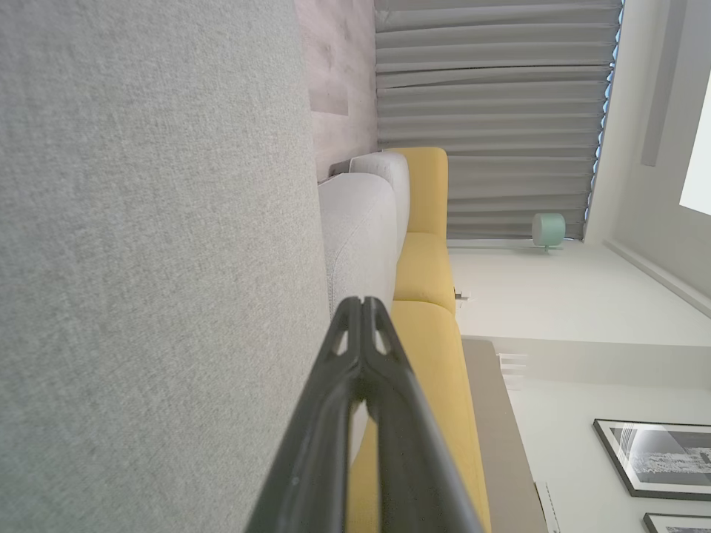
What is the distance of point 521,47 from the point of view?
311.2 cm

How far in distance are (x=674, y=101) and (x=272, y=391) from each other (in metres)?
3.724

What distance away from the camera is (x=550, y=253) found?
3.279m

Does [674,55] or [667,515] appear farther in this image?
[674,55]

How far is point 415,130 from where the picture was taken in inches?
138.26

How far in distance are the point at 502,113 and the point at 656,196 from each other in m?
1.453

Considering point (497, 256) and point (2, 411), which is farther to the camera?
point (497, 256)

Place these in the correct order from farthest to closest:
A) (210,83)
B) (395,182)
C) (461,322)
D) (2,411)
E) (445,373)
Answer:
(461,322)
(395,182)
(445,373)
(210,83)
(2,411)

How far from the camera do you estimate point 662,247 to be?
2760 mm

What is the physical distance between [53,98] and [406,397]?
13.6 centimetres

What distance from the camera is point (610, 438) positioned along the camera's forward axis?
1.593 meters

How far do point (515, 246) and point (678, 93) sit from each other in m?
1.661

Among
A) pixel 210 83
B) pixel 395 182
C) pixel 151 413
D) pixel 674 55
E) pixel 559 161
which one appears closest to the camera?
pixel 151 413

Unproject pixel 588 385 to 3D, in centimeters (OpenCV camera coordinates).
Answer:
(132.2, 67.5, 197.7)

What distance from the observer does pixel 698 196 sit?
2395 millimetres

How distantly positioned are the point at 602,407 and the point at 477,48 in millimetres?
2984

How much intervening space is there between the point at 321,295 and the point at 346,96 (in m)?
2.062

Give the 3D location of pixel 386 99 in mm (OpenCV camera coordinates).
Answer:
(297, -1570, 3451)

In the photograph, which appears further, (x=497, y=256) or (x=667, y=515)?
(x=497, y=256)

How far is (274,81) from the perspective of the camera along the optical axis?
27.6cm

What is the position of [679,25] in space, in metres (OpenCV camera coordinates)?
(2.433, -1.819, 2.602)

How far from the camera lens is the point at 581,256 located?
3.209 meters

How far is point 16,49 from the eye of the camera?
0.100m
